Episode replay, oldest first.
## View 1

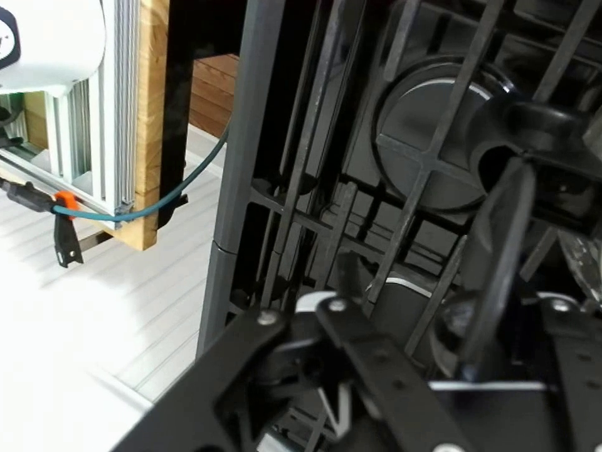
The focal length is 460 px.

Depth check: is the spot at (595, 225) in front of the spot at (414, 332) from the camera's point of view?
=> Yes
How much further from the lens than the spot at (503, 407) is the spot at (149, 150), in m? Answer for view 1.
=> It's 0.517 meters farther away.
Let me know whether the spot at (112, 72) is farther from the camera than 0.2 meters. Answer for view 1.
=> Yes
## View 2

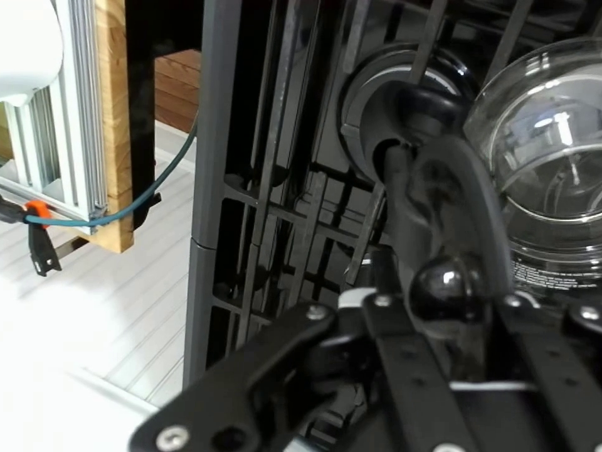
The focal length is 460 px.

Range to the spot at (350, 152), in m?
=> Close to 0.417 meters.
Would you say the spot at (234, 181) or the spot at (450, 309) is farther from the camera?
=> Farther: the spot at (234, 181)
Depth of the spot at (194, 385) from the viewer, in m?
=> It's about 0.096 meters away.
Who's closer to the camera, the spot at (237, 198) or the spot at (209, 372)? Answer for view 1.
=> Pretty sure it's the spot at (209, 372).
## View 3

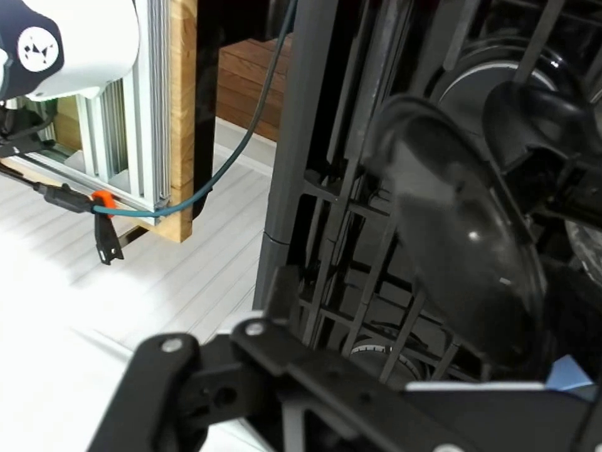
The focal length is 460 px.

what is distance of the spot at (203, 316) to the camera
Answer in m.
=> Looks like 0.962 meters.
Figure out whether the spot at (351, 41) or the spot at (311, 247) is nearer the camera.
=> The spot at (351, 41).
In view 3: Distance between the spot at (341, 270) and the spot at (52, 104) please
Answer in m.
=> It comes to 0.383 meters.
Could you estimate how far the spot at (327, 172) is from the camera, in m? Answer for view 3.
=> Estimated at 0.439 meters.
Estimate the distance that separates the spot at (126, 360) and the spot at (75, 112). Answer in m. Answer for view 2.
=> Straight line: 0.518 meters.
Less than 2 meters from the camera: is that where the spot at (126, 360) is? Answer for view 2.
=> Yes
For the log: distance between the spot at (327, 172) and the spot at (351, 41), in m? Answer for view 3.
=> Best guess: 0.120 meters.
